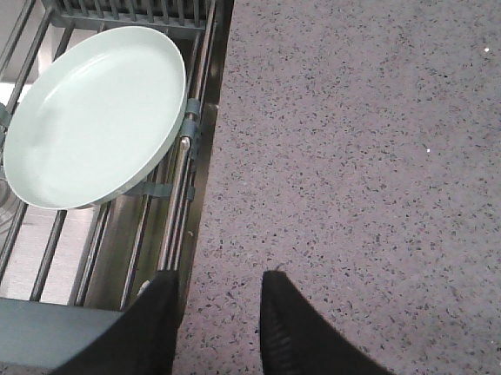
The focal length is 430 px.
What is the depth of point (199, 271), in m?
0.291
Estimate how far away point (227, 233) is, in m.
0.300
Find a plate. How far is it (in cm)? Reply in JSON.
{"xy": [97, 121], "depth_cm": 39.1}
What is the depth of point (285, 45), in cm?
36.7
